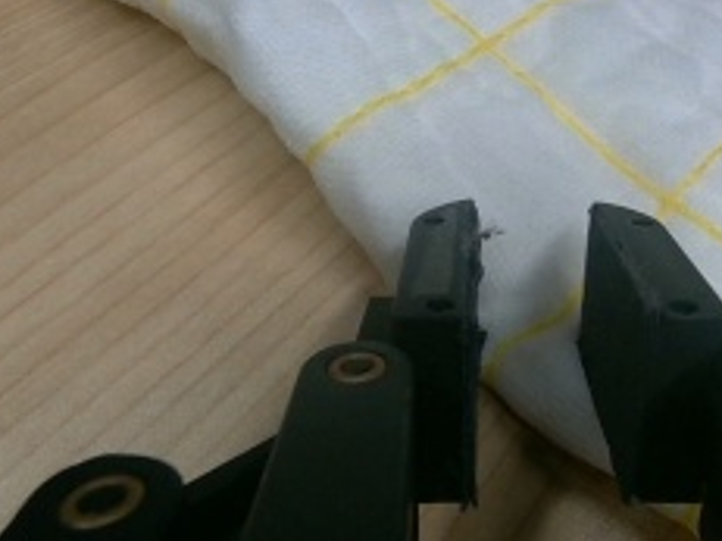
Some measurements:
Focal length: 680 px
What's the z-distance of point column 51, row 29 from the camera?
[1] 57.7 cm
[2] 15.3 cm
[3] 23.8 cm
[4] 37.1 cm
2
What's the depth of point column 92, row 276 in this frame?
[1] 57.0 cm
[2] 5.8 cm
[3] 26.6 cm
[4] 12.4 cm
4
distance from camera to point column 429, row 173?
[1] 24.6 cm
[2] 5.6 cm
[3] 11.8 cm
3
